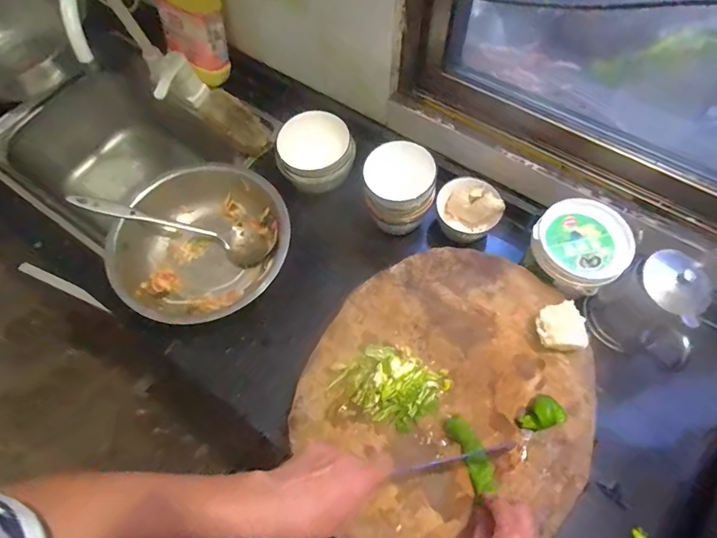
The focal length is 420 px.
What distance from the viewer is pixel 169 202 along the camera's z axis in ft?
2.340

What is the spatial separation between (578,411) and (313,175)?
1.758 feet

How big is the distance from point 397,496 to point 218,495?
0.230m

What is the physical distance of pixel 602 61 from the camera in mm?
846

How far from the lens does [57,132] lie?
96.1 centimetres

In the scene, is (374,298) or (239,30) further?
(239,30)

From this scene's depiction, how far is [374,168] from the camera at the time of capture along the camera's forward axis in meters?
0.632

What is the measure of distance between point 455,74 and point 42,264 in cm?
77.9

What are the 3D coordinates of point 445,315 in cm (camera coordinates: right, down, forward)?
(12.4, 6.6, 59.3)

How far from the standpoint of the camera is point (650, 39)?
80.6 centimetres

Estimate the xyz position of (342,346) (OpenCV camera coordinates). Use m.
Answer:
(-0.022, 0.107, 0.581)

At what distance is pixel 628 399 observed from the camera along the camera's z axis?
0.704 m

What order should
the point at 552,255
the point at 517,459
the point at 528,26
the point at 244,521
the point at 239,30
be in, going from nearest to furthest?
1. the point at 244,521
2. the point at 517,459
3. the point at 552,255
4. the point at 528,26
5. the point at 239,30

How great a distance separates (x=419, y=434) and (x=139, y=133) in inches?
40.25

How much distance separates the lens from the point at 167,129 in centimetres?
111.9

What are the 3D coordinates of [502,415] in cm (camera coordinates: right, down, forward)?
(18.2, 18.4, 53.0)

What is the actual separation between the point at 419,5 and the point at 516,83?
22.5 centimetres

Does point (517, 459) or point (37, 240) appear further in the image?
point (37, 240)

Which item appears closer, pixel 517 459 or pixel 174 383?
pixel 517 459

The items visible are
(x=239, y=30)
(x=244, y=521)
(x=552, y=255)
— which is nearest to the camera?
(x=244, y=521)

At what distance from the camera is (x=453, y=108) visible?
716 mm

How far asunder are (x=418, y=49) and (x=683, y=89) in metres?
0.559

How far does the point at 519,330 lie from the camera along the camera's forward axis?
575mm
